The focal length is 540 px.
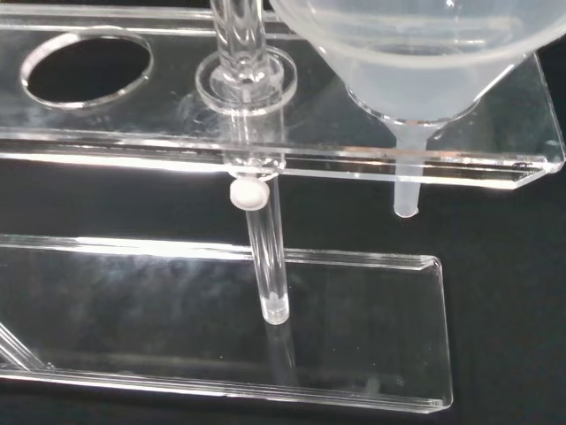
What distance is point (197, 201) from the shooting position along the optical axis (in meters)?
0.39

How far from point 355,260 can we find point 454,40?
19.5 centimetres

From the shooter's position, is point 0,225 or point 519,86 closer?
point 519,86

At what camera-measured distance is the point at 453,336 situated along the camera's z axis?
313mm

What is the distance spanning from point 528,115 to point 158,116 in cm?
11.6

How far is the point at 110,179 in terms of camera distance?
1.335 ft

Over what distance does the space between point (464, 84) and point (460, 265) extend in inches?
8.78

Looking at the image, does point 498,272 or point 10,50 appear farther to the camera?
point 498,272

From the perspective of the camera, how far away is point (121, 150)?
16.8 centimetres

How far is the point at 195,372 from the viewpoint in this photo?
305 millimetres

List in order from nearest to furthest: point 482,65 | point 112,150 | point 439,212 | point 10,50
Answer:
point 482,65 < point 112,150 < point 10,50 < point 439,212

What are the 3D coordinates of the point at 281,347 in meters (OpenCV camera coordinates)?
(-0.002, 0.077, 0.311)

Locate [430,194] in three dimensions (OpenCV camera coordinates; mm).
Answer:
(102, -13, 382)

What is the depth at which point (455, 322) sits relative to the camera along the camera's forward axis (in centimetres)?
31.9

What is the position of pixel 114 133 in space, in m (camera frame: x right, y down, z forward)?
(-0.054, -0.025, 0.171)

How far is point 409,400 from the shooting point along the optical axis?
290 millimetres

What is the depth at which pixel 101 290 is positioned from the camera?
1.123 feet

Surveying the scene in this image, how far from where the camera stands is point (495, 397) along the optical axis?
0.953 ft

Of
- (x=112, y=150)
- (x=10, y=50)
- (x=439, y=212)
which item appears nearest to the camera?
(x=112, y=150)

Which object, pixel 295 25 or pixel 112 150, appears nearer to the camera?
pixel 295 25

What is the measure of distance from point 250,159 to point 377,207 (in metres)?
0.22

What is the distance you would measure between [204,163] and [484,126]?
0.284 feet

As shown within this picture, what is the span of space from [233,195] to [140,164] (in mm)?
36
